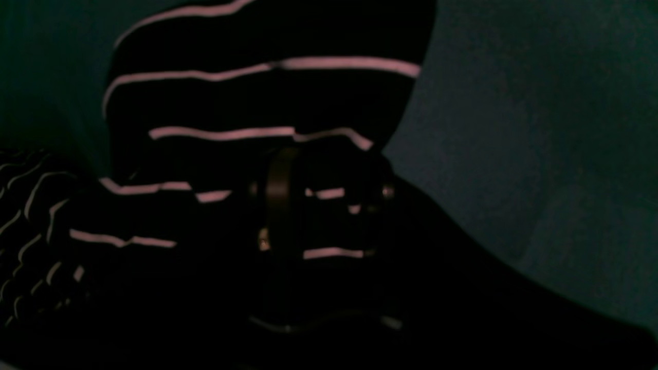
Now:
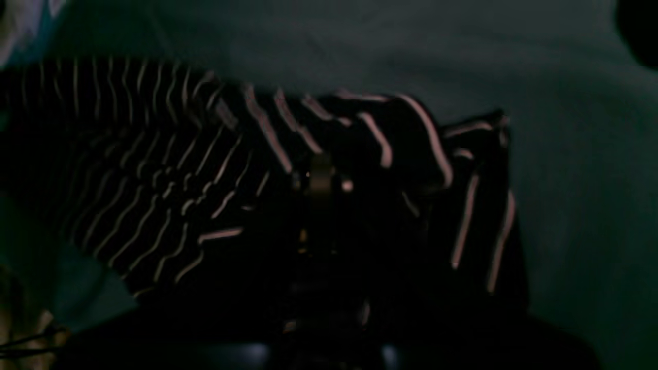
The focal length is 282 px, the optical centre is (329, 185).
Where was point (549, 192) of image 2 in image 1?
out of view
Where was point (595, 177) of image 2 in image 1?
out of view
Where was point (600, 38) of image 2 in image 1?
out of view
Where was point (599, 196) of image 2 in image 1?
out of view
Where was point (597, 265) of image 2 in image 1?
out of view
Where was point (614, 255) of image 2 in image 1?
out of view
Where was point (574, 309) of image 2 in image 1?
out of view
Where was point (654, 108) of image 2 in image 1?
out of view
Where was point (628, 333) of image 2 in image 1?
out of view
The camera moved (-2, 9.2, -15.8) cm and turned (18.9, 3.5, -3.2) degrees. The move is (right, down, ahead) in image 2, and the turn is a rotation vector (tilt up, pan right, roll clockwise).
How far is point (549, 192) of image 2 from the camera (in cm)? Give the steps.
Match in image 1: out of view, so can't triangulate
Depth ≈ 20.4 cm
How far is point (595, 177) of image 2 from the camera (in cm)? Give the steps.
Match in image 1: out of view, so can't triangulate
Depth ≈ 19.9 cm
